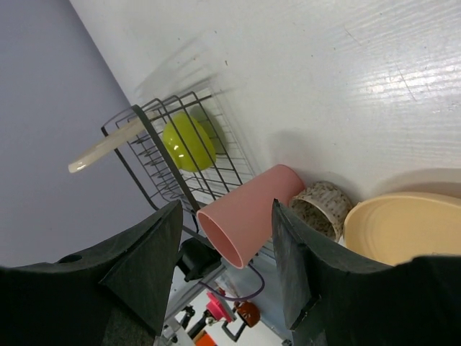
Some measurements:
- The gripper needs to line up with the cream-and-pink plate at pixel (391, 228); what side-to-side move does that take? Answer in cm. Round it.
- 16 centimetres right, approximately.
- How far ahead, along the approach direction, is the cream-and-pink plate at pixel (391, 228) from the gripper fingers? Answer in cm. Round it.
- Approx. 6 centimetres.
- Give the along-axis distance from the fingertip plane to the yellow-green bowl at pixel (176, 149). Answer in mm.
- 232 millimetres or so.
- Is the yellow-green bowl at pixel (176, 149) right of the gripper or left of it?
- Left, no doubt.
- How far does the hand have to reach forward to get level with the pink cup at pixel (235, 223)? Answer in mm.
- Something like 78 millimetres.
